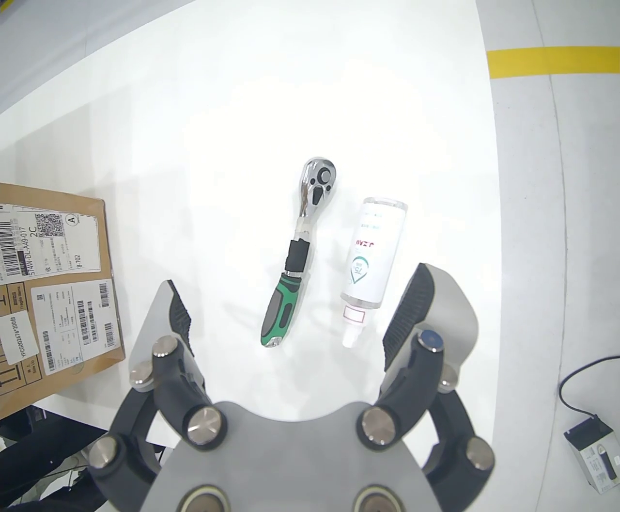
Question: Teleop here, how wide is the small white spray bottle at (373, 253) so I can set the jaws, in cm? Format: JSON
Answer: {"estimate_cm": 3.9}

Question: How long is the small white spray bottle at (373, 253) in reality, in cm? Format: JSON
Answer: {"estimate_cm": 14.7}

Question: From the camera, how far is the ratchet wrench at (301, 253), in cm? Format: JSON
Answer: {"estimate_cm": 23.6}

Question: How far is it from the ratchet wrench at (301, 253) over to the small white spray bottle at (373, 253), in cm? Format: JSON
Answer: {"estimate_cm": 7.1}

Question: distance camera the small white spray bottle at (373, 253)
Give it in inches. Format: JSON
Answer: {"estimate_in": 8.1}

